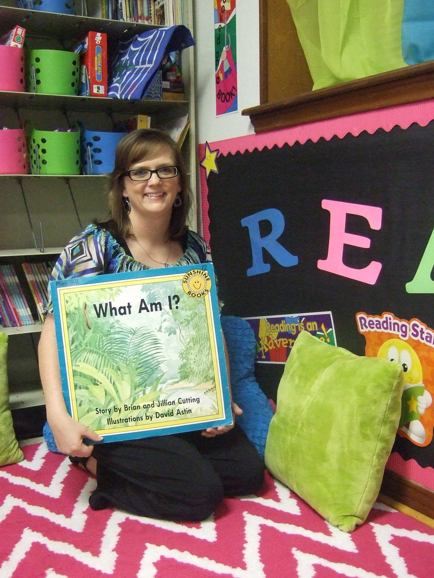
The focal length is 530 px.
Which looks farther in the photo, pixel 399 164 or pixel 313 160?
pixel 313 160

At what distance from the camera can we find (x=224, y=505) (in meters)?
1.46

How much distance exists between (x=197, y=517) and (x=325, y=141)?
3.61 feet

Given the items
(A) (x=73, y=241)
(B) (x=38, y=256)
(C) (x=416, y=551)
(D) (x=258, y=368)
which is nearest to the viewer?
(C) (x=416, y=551)

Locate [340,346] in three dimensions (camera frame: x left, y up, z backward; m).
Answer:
(-0.36, -0.17, -1.58)

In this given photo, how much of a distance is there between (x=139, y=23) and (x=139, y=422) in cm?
150

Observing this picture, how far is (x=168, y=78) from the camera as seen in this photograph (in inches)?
87.1

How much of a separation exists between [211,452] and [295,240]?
0.70m

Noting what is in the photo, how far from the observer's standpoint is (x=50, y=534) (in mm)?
1329

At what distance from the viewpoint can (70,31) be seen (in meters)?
2.09

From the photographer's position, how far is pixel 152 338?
140cm

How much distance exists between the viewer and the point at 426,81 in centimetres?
125

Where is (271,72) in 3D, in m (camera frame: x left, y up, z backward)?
(-0.18, 0.73, -1.79)

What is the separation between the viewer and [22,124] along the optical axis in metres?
2.01

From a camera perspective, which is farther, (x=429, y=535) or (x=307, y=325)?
(x=307, y=325)

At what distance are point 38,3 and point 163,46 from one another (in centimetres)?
46

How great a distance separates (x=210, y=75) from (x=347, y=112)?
0.84 metres

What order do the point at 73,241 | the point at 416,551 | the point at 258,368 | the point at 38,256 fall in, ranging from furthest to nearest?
the point at 38,256, the point at 258,368, the point at 73,241, the point at 416,551

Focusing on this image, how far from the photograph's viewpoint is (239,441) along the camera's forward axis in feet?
5.13

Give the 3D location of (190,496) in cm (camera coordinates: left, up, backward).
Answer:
(7, -52, -135)

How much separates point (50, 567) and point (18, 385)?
115 centimetres

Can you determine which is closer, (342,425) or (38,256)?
(342,425)

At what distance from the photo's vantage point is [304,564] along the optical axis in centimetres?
120
